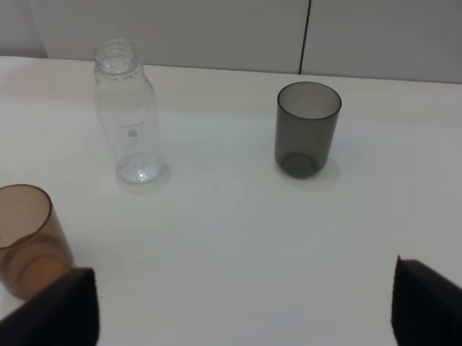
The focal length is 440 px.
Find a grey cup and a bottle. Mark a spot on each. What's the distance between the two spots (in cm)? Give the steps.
Grey cup: pixel (307, 128), depth ≈ 47.9 cm
Bottle: pixel (129, 115), depth ≈ 44.5 cm
Gap in the image plane ≈ 18.5 cm
Depth gap = 47.9 − 44.5 = 3.4 cm
Distance = √(gap in the image plane² + depth gap²) = √(18.5² + 3.4²) = 18.8 cm
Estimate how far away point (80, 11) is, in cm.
65.5
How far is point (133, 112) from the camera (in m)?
0.445
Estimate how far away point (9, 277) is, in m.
0.367
